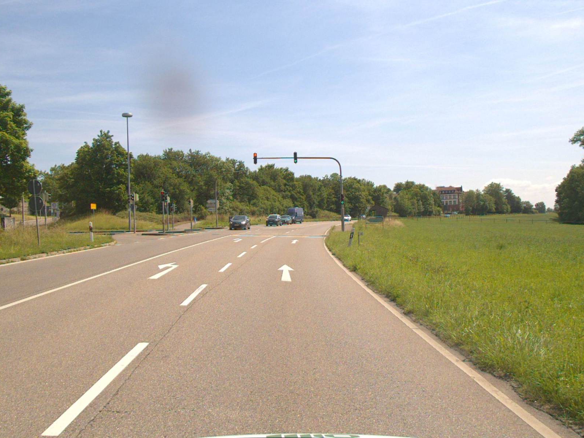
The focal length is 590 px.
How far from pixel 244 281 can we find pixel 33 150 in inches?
1112

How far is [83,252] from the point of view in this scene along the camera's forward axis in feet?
80.8

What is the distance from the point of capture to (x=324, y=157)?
4858 cm

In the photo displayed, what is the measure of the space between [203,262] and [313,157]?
3067cm

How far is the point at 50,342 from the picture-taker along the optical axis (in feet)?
23.1

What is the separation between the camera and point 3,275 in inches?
588

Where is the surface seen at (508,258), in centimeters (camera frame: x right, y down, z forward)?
(659, 116, 1806)

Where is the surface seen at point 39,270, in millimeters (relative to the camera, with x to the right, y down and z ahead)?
(-7074, 1377, 16378)

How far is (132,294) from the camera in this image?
11332 millimetres

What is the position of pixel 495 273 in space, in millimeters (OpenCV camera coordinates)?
(4990, 1261, 14532)

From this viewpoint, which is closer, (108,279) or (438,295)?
(438,295)

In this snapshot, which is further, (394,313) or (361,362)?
(394,313)

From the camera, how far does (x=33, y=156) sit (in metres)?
37.8

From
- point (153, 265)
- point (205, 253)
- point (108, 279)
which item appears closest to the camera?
point (108, 279)

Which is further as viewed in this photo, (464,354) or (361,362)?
(464,354)

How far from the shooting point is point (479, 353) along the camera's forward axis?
254 inches

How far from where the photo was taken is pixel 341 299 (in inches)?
443

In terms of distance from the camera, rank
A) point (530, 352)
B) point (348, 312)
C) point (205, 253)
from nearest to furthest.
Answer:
point (530, 352) → point (348, 312) → point (205, 253)

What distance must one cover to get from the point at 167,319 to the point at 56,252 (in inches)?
630

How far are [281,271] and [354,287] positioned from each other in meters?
3.80

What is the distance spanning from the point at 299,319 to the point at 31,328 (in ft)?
12.4

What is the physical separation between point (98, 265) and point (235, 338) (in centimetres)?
1153

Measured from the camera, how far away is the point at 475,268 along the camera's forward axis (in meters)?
15.7
